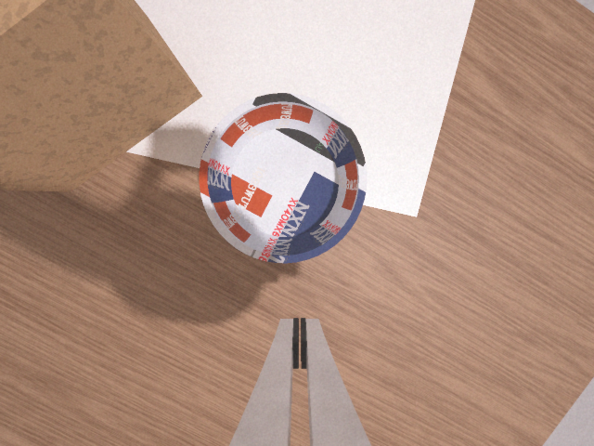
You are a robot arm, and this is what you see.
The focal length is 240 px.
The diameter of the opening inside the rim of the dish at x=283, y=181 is 0.09 m.
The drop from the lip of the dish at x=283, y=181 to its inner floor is 0.03 m.
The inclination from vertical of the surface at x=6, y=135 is 0 deg.
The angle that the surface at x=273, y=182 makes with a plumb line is 90 deg.
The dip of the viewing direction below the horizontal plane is 84 deg.
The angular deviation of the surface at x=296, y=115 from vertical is 14 deg.
